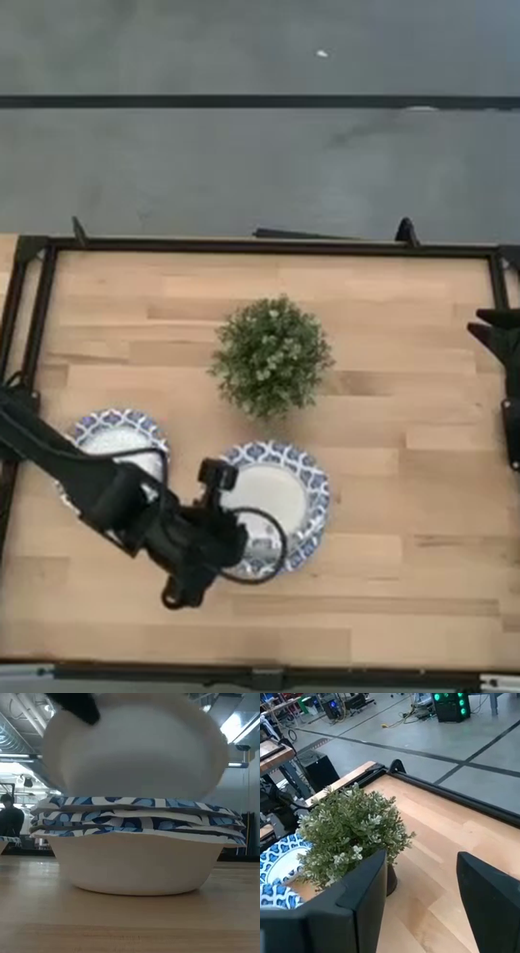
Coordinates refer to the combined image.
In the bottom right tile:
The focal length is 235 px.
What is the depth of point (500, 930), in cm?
7.1
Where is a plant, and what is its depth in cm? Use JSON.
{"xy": [353, 834], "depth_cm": 35.1}
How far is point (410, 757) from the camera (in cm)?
283.9
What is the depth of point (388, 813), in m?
0.369
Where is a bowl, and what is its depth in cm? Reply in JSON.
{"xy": [281, 863], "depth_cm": 64.3}
